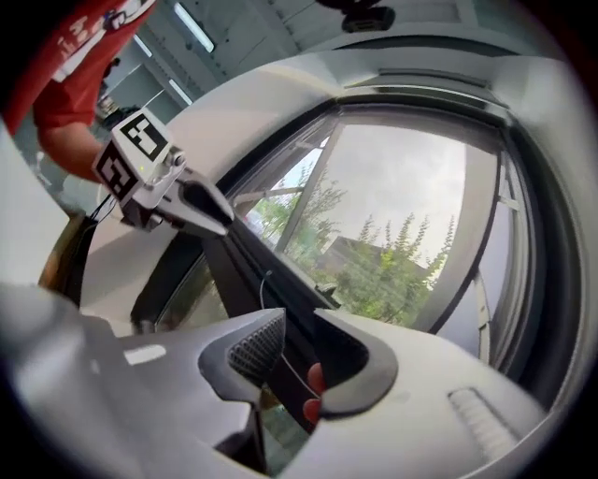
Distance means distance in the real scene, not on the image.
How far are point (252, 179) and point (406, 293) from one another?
62.4 centimetres

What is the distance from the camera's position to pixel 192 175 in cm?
17.0

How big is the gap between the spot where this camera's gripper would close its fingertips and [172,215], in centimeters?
16.3

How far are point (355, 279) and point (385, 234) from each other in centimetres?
18.6

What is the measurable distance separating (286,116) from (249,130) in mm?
166

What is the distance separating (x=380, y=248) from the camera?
43.3 cm

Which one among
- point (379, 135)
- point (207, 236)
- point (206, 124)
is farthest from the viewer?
point (379, 135)

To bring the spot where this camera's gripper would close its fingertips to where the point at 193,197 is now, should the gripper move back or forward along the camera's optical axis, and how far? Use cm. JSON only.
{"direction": "forward", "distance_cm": 7.9}

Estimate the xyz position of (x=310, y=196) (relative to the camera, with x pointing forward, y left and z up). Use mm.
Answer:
(647, -59, 199)

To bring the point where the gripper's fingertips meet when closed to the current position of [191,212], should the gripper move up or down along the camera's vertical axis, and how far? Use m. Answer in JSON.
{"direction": "up", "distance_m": 0.087}

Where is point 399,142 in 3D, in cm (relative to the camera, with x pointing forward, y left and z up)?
(41.4, -39.0, 37.3)

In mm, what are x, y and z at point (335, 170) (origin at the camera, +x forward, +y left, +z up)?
(579, -167, 304)

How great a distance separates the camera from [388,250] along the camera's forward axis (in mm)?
417

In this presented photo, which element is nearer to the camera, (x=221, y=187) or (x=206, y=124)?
(x=206, y=124)

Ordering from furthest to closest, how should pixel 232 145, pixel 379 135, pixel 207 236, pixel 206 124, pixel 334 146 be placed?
pixel 334 146 > pixel 379 135 > pixel 232 145 > pixel 206 124 > pixel 207 236

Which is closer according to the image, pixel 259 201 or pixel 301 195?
pixel 259 201

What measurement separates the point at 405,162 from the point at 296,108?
458 millimetres

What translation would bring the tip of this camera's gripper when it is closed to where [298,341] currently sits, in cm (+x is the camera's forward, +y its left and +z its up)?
(3.1, -0.7, -6.1)

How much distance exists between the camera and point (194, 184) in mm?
173

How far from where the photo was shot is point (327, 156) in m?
0.60

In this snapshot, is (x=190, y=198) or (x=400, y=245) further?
(x=400, y=245)

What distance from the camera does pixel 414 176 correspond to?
380 mm

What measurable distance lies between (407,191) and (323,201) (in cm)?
33.0

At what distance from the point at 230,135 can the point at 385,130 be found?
1.959 feet

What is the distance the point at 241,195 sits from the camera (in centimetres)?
46.0

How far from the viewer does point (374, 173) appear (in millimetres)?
472

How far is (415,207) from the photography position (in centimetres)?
37.6
